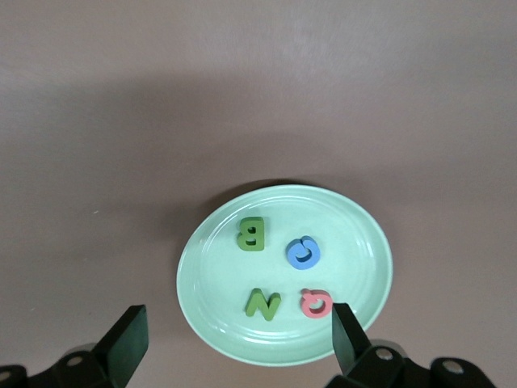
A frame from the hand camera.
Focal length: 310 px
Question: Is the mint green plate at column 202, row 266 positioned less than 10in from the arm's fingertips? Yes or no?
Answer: Yes.

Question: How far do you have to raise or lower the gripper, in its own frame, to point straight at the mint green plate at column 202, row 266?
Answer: Down 0.9in.

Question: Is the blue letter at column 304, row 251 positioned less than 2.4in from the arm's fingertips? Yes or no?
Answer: No.

